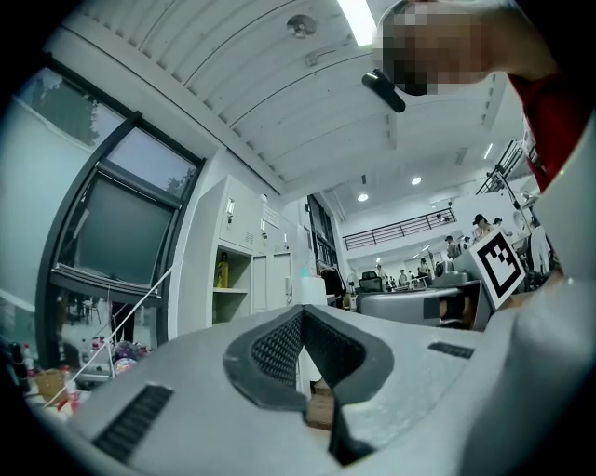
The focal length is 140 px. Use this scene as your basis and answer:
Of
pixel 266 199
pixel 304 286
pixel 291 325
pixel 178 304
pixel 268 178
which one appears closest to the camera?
pixel 291 325

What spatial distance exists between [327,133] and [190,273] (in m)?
2.03

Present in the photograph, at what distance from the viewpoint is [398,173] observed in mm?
3584

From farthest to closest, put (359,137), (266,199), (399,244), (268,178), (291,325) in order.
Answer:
(399,244), (268,178), (359,137), (266,199), (291,325)

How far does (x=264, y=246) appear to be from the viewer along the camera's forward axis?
981 millimetres

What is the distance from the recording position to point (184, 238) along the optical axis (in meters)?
0.91

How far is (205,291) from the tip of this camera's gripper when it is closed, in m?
0.64

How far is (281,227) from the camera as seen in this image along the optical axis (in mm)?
1252

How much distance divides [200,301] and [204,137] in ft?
5.19

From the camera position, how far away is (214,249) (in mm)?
631

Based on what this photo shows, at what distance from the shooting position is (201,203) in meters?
0.92

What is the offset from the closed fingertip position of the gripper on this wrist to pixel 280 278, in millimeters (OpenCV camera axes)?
(-101, 187, 669)

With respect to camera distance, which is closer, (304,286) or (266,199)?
(266,199)

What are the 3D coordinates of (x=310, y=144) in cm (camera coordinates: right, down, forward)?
(18.3, -125.3, 170.2)

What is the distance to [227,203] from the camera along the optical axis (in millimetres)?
767

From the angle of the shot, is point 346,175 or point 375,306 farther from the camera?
point 346,175

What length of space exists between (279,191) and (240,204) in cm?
150.0

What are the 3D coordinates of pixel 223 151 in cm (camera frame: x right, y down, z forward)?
(-84.9, -98.5, 135.7)

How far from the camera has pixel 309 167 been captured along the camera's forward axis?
207.9 centimetres

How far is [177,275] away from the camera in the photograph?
79.3cm

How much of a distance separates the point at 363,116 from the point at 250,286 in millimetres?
2119

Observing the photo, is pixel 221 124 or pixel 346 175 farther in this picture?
pixel 346 175

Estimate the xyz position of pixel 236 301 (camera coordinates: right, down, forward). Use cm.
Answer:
(-39.8, 42.8, 82.8)

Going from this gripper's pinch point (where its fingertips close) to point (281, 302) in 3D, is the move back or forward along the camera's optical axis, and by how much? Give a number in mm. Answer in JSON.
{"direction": "forward", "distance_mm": 615}

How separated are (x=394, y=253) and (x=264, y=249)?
4.46 metres

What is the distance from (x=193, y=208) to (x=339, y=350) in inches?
52.29

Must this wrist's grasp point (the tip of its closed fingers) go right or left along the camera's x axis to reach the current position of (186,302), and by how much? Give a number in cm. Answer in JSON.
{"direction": "left", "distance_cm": 62.3}
